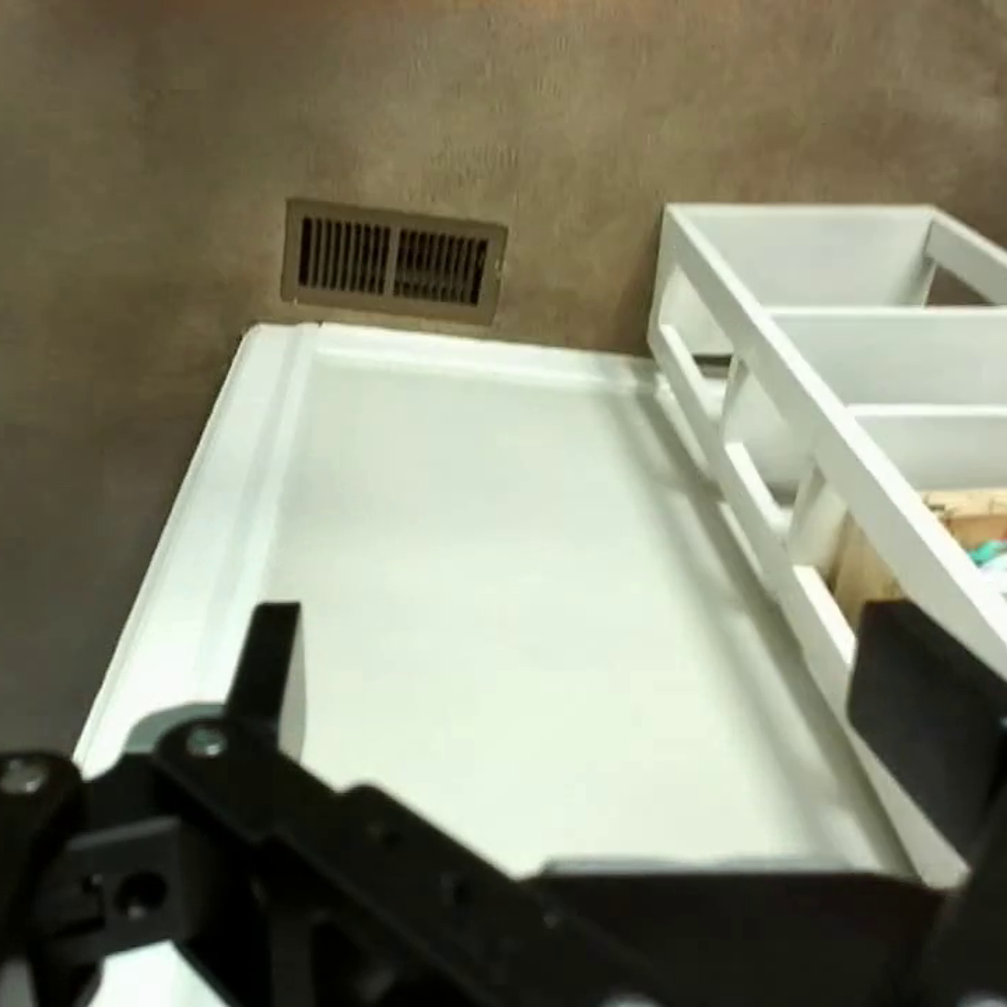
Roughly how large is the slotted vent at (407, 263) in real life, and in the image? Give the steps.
True size ≈ 28.1 cm
Endpoints: (286, 249), (498, 275)
Size in pixels = √((498 - 286)² + (275 - 249)²) = 214 px
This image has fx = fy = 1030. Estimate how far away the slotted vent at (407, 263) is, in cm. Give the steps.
Distance from the camera = focal length × true size / size in pixels = 1030 × 28.1 / 214 = 135.2 cm
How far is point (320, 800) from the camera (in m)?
0.098
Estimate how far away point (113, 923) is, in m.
0.114
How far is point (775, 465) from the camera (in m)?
1.036
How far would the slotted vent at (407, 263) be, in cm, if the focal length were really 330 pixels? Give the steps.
Distance from the camera = focal length × true size / size in pixels = 330 × 28.1 / 214 = 43.3 cm
